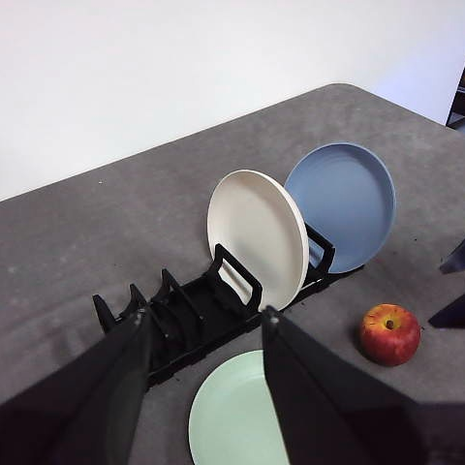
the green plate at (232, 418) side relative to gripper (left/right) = right
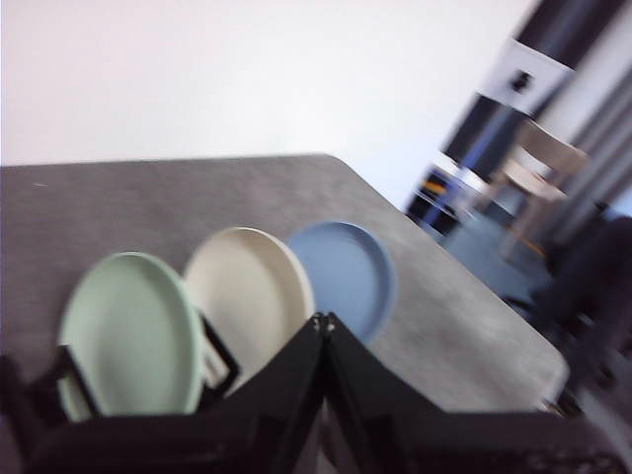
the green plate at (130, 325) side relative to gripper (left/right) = left
